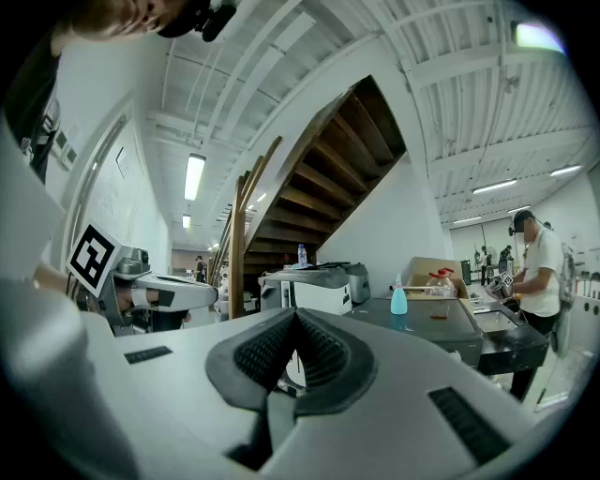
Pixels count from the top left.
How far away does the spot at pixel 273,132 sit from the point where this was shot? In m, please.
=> Close to 1.20 m.
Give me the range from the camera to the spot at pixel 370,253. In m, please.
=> 1.83 m from the camera.
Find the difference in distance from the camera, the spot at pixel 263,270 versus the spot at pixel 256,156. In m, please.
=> Around 0.66 m, I think.
